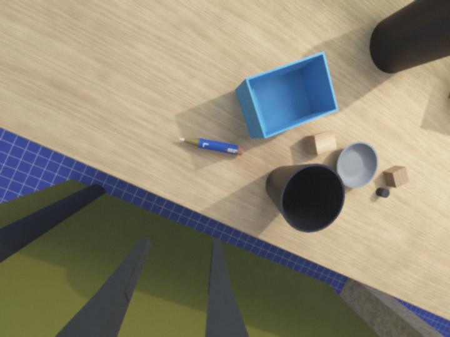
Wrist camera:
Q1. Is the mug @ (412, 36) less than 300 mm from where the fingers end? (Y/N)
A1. N

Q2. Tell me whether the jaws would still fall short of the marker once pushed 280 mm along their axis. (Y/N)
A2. N

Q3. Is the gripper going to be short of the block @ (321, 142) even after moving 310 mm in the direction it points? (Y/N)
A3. N

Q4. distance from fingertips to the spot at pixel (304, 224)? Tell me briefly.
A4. Distance is 214 mm.

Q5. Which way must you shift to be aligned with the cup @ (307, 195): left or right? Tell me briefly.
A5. right

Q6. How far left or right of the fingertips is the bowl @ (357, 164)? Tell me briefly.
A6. That's 256 mm right.

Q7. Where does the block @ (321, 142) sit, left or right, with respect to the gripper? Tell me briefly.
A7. Hmm, right.

